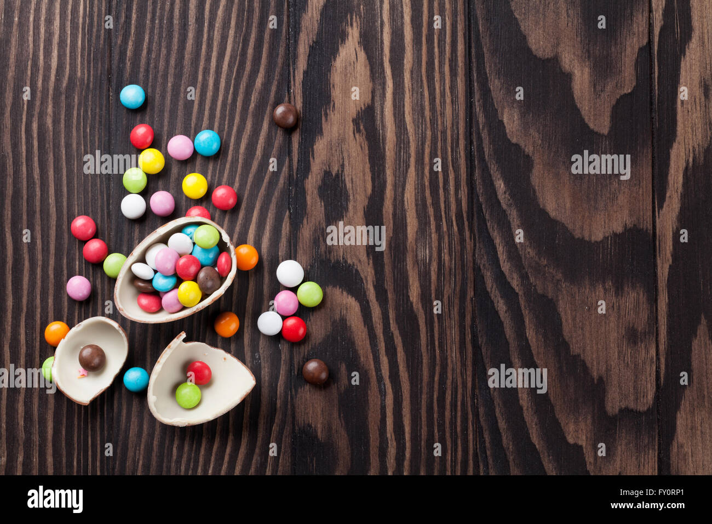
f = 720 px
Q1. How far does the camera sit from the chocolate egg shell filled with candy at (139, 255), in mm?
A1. 358mm

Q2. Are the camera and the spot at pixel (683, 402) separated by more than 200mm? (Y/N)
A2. Y

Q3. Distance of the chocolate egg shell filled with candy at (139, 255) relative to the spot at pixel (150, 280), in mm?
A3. 15mm

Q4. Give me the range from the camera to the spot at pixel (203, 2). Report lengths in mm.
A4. 387mm

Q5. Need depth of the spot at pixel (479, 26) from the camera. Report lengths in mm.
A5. 386mm

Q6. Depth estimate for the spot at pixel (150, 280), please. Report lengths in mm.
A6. 365mm

